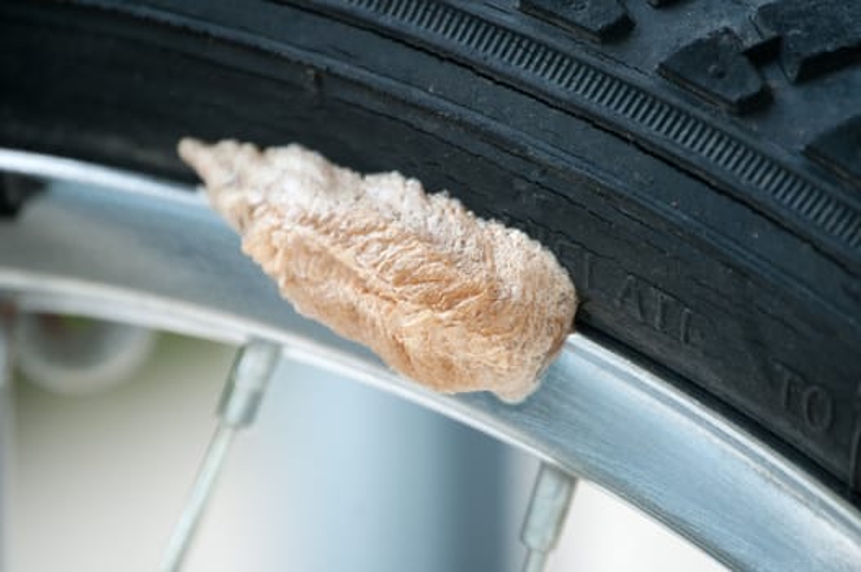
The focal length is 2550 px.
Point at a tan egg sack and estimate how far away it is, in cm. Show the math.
Location: (396, 267)
Endpoints: (180, 152), (559, 348)
Span in the image = sqrt((559 - 180)^2 + (348 - 152)^2) = 427 px
Real span ≈ 4.3 cm
Depth = focal length * real span / span in the image = 2550 * 4.3 / 427 = 25.7 cm
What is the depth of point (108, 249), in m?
0.285
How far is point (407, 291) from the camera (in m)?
0.254
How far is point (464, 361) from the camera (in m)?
0.255
